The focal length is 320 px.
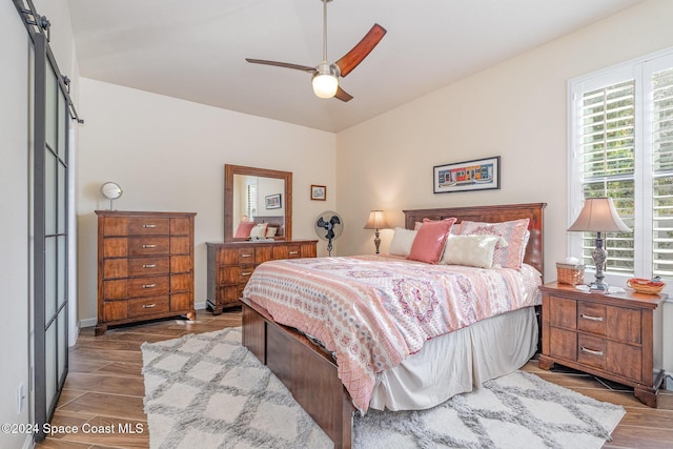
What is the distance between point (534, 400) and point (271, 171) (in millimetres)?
4162

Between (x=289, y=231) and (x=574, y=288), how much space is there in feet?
12.3

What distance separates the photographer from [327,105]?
15.5 feet

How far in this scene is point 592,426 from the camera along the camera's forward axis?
179cm

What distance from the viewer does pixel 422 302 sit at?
1948mm

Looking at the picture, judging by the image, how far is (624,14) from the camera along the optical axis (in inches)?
99.5

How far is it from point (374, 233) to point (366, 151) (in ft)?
4.34

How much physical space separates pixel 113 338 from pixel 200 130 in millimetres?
2728

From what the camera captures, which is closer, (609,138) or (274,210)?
(609,138)

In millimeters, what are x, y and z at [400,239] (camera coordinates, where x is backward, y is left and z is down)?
(-3645, -727, 168)

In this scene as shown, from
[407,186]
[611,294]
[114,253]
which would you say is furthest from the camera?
[407,186]

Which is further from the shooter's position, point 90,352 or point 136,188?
point 136,188

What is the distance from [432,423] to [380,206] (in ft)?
11.0

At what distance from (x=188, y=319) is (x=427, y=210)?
10.5 feet

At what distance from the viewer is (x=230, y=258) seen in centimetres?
420

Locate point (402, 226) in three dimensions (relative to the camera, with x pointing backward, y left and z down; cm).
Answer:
(-450, -93, 3)

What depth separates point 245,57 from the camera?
3436 millimetres

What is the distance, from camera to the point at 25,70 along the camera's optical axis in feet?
4.95

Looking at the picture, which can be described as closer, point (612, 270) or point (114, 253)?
point (612, 270)

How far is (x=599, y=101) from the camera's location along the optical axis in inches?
106

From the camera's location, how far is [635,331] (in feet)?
6.83

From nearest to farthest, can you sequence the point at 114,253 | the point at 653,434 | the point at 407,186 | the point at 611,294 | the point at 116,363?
the point at 653,434
the point at 611,294
the point at 116,363
the point at 114,253
the point at 407,186

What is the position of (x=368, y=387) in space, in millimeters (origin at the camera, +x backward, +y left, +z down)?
(-1553, -156, 794)
